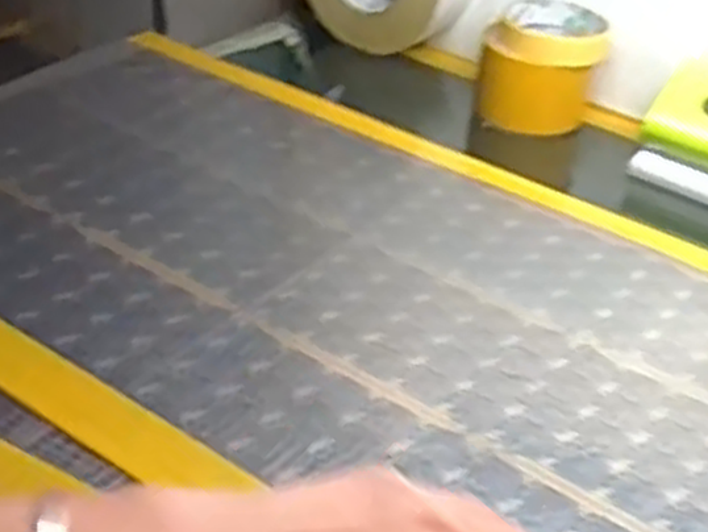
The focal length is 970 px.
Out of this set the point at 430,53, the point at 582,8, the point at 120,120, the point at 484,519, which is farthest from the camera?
the point at 430,53

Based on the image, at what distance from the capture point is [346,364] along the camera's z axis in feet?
1.667

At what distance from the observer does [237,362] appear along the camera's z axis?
495 millimetres

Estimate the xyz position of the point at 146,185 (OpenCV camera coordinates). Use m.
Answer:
(-0.135, -0.052, 0.641)

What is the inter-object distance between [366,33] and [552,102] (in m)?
0.188

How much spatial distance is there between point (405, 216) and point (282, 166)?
100mm

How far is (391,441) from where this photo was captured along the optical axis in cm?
45.8

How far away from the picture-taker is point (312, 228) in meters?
0.619

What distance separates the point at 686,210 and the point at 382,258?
0.871 ft

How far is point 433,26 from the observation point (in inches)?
33.45

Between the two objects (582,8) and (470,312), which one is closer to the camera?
(470,312)

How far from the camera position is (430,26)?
846mm

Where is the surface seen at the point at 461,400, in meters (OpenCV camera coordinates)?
(0.055, 0.069, 0.488)

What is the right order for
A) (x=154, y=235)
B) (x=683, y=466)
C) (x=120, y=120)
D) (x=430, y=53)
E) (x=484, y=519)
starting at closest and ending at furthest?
1. (x=484, y=519)
2. (x=683, y=466)
3. (x=154, y=235)
4. (x=120, y=120)
5. (x=430, y=53)

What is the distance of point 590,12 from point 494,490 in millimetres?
476

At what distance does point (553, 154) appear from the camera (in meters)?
0.802

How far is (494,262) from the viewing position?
0.596 m

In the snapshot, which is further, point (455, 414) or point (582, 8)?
point (582, 8)

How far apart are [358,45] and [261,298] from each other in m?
0.392

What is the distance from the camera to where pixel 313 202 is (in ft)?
2.120

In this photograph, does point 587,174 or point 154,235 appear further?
point 587,174

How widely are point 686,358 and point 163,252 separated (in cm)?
30.8

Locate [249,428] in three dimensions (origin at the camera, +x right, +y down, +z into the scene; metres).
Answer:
(-0.051, 0.079, 0.463)
